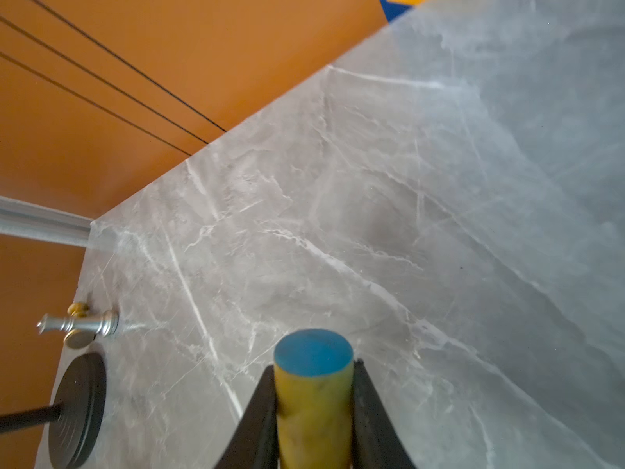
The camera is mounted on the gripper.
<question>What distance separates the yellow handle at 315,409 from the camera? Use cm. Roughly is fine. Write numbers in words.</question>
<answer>seven centimetres</answer>
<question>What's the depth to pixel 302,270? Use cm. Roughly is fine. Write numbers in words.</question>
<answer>nineteen centimetres</answer>
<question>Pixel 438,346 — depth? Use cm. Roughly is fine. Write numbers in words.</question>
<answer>thirteen centimetres</answer>
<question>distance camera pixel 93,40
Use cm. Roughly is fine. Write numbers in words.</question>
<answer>twenty-two centimetres</answer>
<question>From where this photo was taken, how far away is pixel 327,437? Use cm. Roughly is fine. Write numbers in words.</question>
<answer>seven centimetres</answer>
